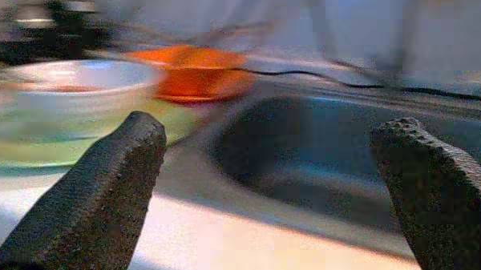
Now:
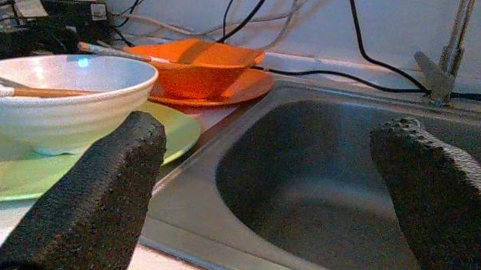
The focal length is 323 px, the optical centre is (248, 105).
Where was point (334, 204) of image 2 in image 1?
[308, 185]
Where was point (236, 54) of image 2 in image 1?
[221, 57]
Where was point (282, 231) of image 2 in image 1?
hidden
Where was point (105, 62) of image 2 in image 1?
[112, 65]
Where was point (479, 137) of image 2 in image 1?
[424, 122]
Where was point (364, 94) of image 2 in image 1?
[331, 90]
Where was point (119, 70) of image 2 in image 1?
[124, 72]
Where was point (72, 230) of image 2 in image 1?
on the gripper
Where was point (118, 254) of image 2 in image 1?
on the gripper
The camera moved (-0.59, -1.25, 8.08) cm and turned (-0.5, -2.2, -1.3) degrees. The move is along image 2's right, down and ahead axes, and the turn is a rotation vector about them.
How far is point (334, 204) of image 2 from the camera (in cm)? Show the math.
Same point in image 1: (308, 185)
Lens distortion: small
With the camera's turn undone = (308, 185) rotated by (0.5, 2.2, 1.3) degrees = (319, 184)
Parallax in y = 184 - 204 = -20 px
Pixels from centre = 184 - 105 = 79 px
Depth = (focal length · move down - pixels from centre · move ahead) / parallax = (323 · (-1.25) - 79 · 8.08) / (-20) = (-403.75 - 638.32) / (-20) = -1042.07 / (-20) = 52.1 cm
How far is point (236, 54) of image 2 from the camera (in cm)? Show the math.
Same point in image 1: (221, 57)
Lens distortion: small
With the camera's turn undone = (221, 57) rotated by (0.5, 2.2, 1.3) degrees = (235, 54)
Parallax in x = 235 - 236 = -1 px, too small to triangulate
Depth ≈ 51.3 cm
